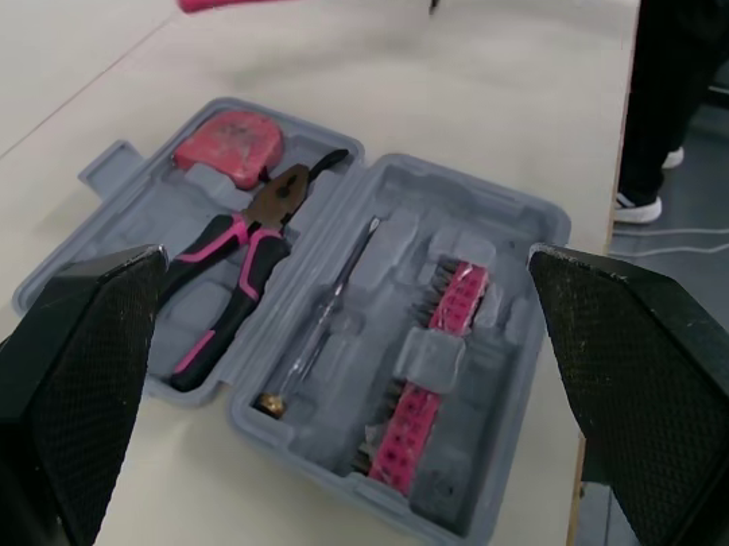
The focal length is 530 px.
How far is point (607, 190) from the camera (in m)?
0.351
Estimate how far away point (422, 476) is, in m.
0.230
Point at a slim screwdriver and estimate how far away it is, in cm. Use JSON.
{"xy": [333, 304], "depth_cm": 28.0}
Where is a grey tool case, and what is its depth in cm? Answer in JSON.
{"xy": [501, 215], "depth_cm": 31.9}
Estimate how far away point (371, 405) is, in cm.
24.8
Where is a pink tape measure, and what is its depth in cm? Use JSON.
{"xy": [224, 146], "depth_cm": 34.5}
